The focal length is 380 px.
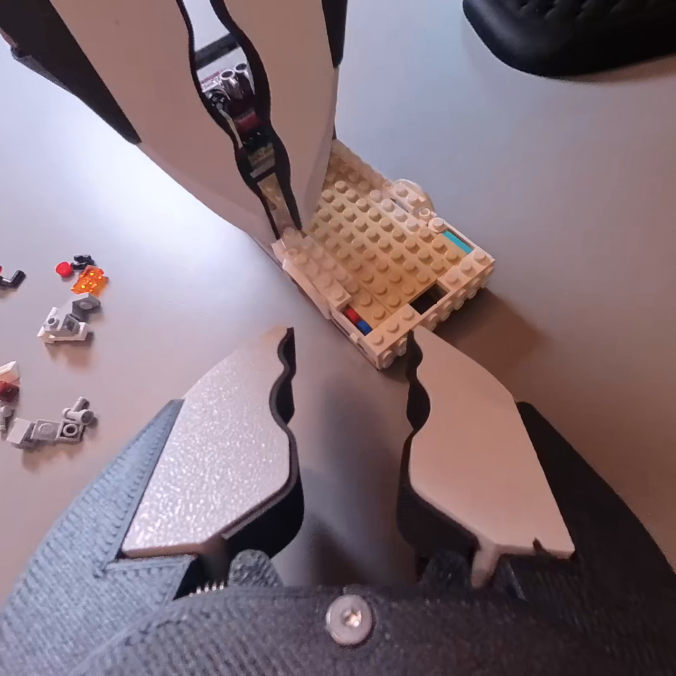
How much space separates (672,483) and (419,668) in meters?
0.14

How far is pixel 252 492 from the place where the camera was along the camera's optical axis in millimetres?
70

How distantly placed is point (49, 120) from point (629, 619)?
0.38 m

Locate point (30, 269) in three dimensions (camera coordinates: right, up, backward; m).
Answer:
(-0.165, 0.035, -0.216)

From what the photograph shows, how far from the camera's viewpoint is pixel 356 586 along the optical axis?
12.8 centimetres

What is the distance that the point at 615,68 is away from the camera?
0.23 metres

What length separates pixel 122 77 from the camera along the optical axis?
10.7 centimetres

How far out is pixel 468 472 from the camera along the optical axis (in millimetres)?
73

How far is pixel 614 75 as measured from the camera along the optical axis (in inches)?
8.89

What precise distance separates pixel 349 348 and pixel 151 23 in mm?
120

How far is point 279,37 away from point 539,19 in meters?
0.20

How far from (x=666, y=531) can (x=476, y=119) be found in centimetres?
21.9

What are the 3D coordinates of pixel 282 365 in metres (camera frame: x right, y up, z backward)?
(-0.015, -0.008, -0.106)

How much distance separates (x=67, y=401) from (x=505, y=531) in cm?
18.9

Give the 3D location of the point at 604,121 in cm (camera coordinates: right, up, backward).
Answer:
(14.7, 11.7, -21.1)

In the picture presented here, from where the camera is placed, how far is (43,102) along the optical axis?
0.29 meters

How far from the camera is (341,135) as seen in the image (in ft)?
0.77

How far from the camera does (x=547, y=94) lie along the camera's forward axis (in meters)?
0.23
